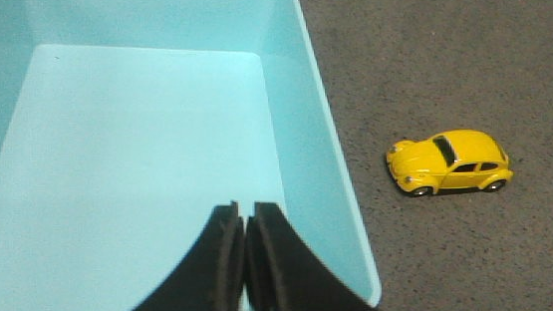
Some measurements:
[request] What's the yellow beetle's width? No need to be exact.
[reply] 2 in.
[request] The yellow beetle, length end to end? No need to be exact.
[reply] 4 in.
